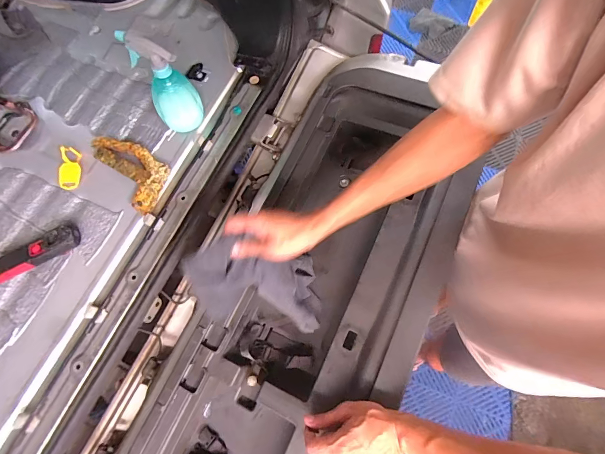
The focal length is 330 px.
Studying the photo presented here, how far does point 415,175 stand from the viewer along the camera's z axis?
44.5cm

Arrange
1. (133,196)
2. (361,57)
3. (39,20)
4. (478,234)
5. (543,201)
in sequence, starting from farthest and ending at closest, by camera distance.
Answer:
(39,20), (361,57), (133,196), (478,234), (543,201)

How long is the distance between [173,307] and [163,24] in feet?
2.158

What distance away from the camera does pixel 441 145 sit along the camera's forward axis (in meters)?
0.422

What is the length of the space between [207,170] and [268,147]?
13.8cm

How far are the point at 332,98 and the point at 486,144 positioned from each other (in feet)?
1.117

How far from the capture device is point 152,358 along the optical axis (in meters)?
0.586

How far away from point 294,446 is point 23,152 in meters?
0.772

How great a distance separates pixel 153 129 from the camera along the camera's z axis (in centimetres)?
68.7

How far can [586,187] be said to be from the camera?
266mm

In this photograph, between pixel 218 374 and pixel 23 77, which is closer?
pixel 218 374

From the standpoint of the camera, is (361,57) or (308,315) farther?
(361,57)

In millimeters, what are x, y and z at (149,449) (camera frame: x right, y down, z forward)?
(-226, 330, 494)

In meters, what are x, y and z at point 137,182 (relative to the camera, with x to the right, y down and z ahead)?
(-0.308, -0.083, 0.622)

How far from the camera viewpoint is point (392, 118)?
2.151ft

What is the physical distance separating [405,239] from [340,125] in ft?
0.858

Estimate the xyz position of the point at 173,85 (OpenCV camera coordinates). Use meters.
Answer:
(-0.233, -0.256, 0.602)

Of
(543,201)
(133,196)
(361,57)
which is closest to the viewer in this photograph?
(543,201)

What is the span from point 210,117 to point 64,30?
470mm

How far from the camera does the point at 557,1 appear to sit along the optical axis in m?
0.252

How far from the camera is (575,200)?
0.281 meters

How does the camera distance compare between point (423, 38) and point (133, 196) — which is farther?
point (423, 38)

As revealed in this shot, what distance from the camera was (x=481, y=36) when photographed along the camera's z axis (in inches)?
12.60
